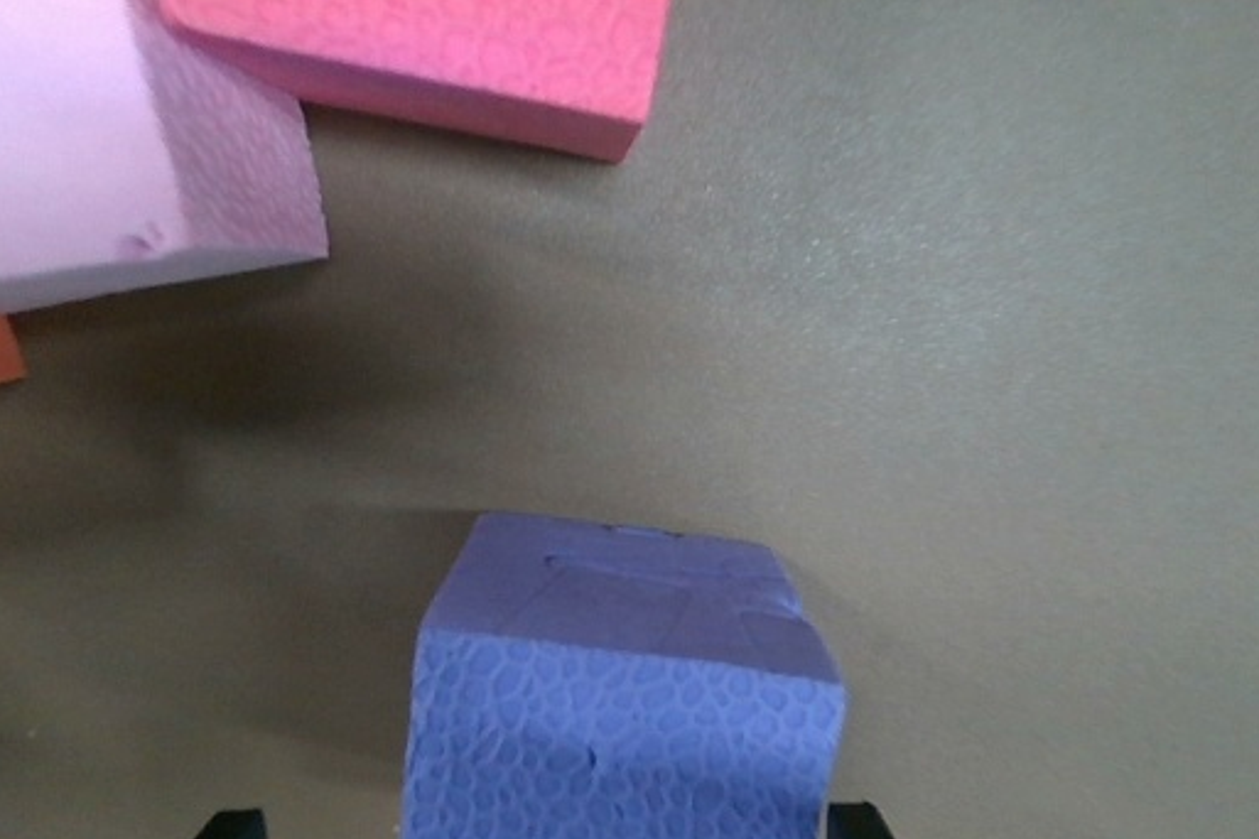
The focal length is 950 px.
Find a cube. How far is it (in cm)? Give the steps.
Position in the image: (631, 702)
Opposite edges: (408, 747), (826, 792)
Apparent size = sqrt((826 - 408)^2 + (792 - 747)^2) = 420 px
True size ≈ 5.7 cm
Distance = focal length * true size / apparent size = 950 * 5.7 / 420 = 12.9 cm
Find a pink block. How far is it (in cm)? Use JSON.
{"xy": [494, 8], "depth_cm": 11.1}
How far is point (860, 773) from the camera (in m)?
0.19
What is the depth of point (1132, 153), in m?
0.17
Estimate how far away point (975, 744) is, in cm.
19.3
